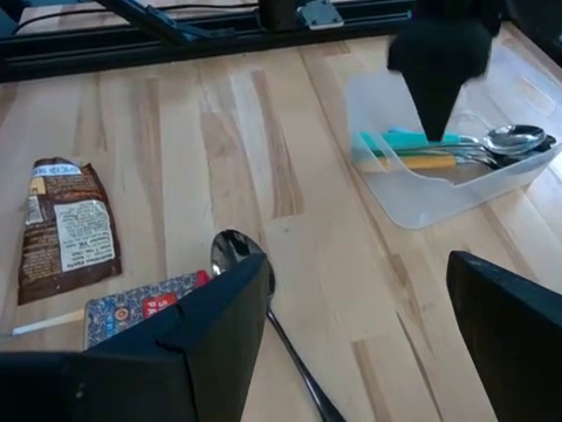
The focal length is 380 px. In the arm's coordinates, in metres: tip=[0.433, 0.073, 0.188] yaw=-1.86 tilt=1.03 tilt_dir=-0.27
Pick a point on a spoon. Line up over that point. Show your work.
Spoon: at (232, 247)
Where the gripper would land: (351, 411)
Error right in the image ≈ -0.093 m
Error up in the image ≈ 0.110 m
Image right, in the arm's axes = (cos(yaw), sin(yaw)) = (cos(-1.86), sin(-1.86)) = (-0.285, -0.958)
Image up, in the arm's axes = (-sin(yaw), cos(yaw)) = (0.958, -0.285)
Move = error right * image right + error up * image up = -0.093 * (-0.285, -0.958) + 0.110 * (0.958, -0.285) = (0.132, 0.058) m
New position = tip + move = (0.433, 0.073) + (0.132, 0.058) = (0.565, 0.131) m
Length of the move = sqrt(0.132^2 + 0.058^2) = 0.144 m
Lined up before the move (within 0.02 m)? 0.144 >= 0.02, so no
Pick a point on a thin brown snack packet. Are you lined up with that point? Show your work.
Thin brown snack packet: at (70, 258)
Where the gripper would land: (351, 411)
Error right in the image ≈ -0.233 m
Error up in the image ≈ 0.108 m
Image right, in the arm's axes = (cos(yaw), sin(yaw)) = (cos(-1.86), sin(-1.86)) = (-0.285, -0.958)
Image up, in the arm's axes = (-sin(yaw), cos(yaw)) = (0.958, -0.285)
Move = error right * image right + error up * image up = -0.233 * (-0.285, -0.958) + 0.108 * (0.958, -0.285) = (0.170, 0.192) m
New position = tip + move = (0.433, 0.073) + (0.170, 0.192) = (0.603, 0.265) m
Length of the move = sqrt(0.170^2 + 0.192^2) = 0.256 m
Lined up (within 0.02 m)? 0.256 >= 0.02, so no
